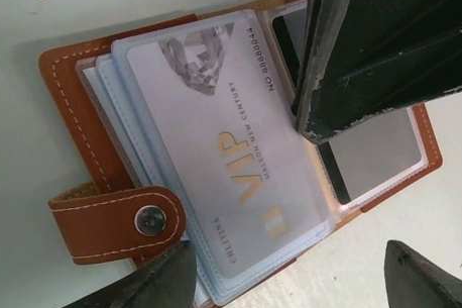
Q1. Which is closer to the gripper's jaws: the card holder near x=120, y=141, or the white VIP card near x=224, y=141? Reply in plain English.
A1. My pick is the white VIP card.

